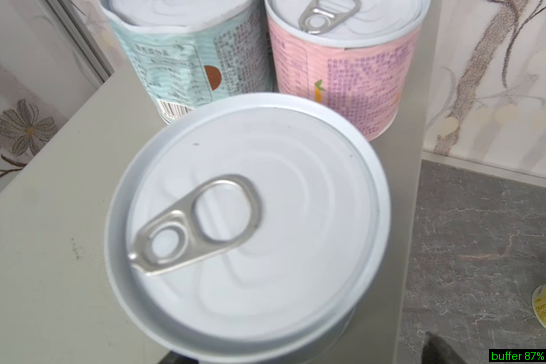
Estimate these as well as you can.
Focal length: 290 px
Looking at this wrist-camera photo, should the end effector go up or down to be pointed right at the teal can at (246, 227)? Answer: up
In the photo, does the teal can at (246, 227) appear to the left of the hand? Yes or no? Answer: Yes
